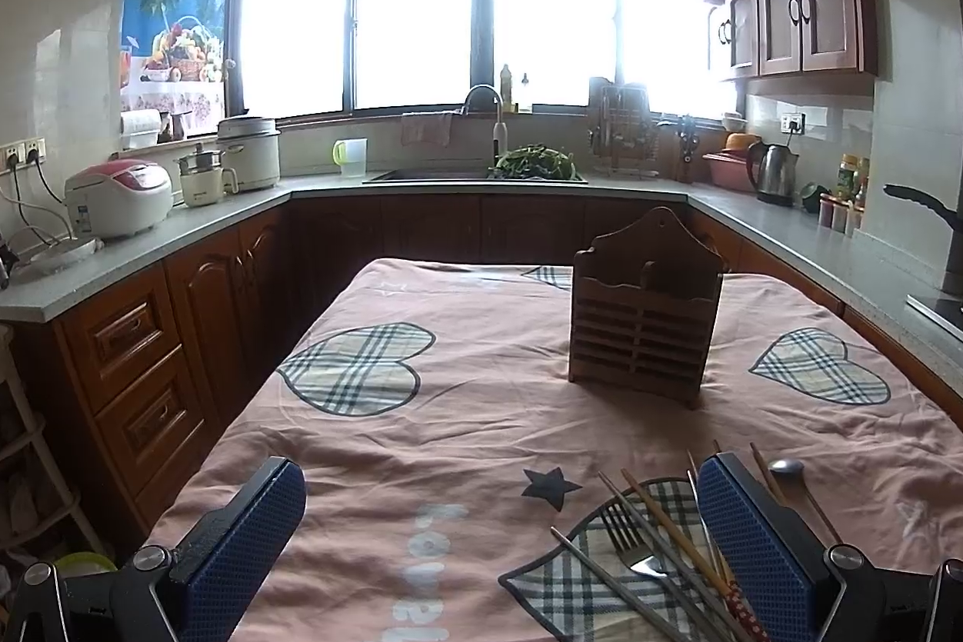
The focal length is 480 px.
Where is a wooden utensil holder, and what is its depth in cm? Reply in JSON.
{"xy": [643, 317], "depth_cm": 44.8}
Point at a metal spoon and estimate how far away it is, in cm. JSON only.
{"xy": [786, 470], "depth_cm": 34.1}
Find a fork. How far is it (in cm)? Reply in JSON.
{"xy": [633, 549], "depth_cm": 29.6}
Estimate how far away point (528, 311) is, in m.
0.672
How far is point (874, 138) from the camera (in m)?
0.864
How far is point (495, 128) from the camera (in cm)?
188.0
